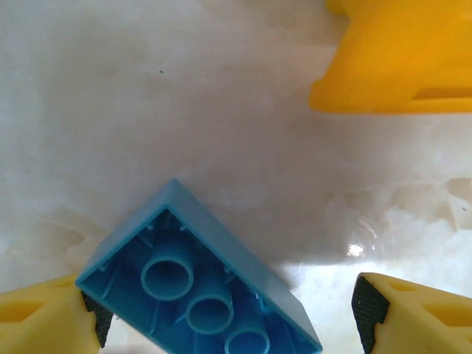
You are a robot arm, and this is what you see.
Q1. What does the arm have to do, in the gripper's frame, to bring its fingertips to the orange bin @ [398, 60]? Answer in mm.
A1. 26 millimeters to the right, 69 millimeters up, 20 millimeters back.

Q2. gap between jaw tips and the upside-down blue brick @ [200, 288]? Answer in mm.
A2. 20 millimeters.

